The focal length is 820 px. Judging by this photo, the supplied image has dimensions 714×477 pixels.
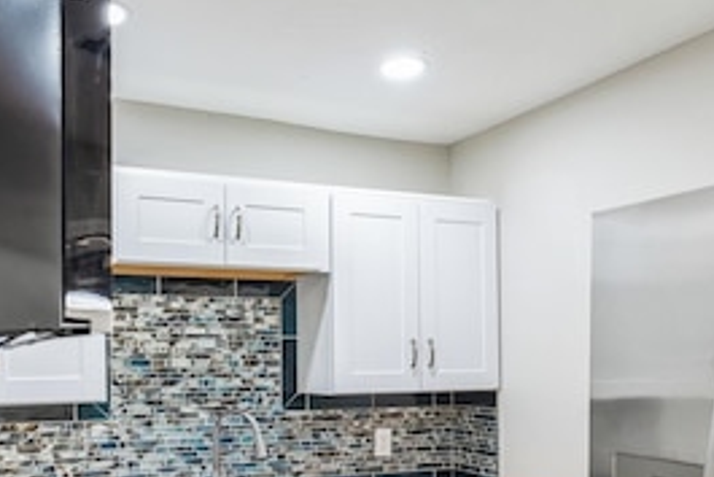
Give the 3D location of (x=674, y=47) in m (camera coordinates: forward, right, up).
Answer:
(2.81, 1.00, 0.59)

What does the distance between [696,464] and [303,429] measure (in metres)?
1.94

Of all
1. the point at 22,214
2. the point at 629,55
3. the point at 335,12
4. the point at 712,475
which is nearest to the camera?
the point at 22,214

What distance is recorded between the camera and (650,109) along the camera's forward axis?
114 inches

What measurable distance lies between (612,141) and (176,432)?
6.32 feet

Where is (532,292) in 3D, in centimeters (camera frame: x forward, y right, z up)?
(332, 69, -23)

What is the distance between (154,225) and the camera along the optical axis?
2.79 metres

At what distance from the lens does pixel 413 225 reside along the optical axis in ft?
10.9

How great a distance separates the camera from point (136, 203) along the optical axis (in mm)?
2776

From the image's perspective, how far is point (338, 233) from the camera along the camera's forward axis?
3138mm

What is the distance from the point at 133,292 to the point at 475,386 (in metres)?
1.42

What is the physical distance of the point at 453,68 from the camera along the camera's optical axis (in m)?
2.91

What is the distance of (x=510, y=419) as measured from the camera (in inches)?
133

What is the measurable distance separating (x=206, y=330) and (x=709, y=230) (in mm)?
2012

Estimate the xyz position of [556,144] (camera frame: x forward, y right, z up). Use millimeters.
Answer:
(3284, 753, 343)

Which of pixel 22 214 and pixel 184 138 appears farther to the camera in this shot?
pixel 184 138

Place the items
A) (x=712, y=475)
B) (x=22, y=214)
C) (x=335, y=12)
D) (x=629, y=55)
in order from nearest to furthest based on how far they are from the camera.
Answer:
1. (x=22, y=214)
2. (x=712, y=475)
3. (x=335, y=12)
4. (x=629, y=55)

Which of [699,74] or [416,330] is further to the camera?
[416,330]

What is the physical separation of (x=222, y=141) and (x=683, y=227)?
2.02 m

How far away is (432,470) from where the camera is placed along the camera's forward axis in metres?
3.61

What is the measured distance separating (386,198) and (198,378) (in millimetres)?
1023

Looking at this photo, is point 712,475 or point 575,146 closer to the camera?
point 712,475

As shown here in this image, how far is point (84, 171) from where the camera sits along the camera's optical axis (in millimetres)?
680
